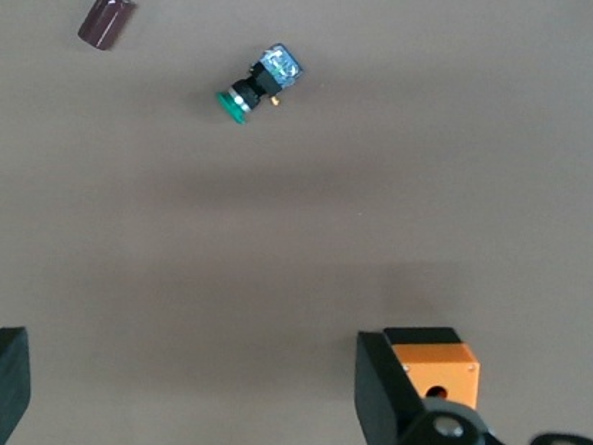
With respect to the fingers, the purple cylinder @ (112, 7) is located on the left.
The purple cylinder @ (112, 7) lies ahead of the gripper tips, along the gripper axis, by 35 cm.
